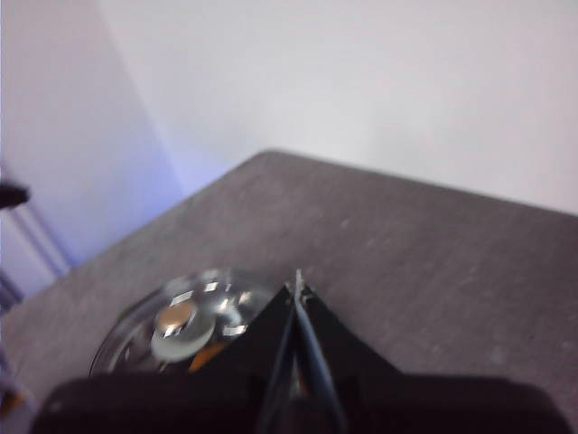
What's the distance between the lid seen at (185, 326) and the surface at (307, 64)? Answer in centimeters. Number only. 69.1
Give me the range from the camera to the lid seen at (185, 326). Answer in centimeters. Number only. 42.2
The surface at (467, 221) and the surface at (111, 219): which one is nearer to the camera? surface at (467, 221)
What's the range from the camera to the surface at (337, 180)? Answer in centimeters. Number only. 95.4
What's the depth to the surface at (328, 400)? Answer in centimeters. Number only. 7.9
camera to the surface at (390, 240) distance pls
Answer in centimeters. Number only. 74.2
